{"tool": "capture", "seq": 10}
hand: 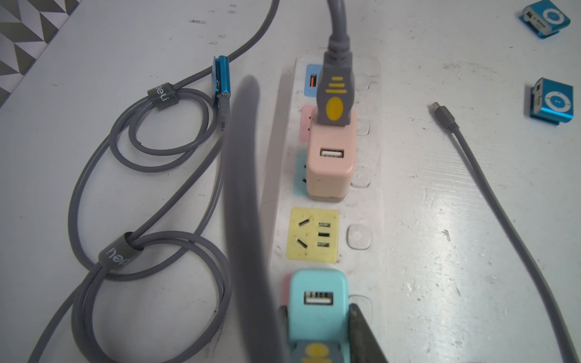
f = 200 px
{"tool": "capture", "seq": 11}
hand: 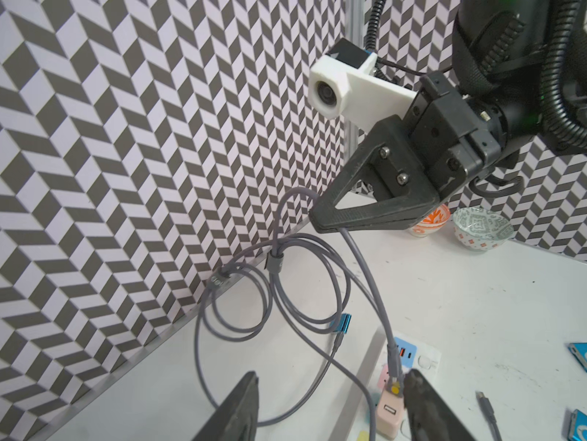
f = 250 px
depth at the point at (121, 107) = 33.1cm.
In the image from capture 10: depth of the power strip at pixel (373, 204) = 14.3cm.
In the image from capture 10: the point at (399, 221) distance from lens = 17.0cm.
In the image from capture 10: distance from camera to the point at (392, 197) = 17.7cm.
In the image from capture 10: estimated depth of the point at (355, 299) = 11.9cm.
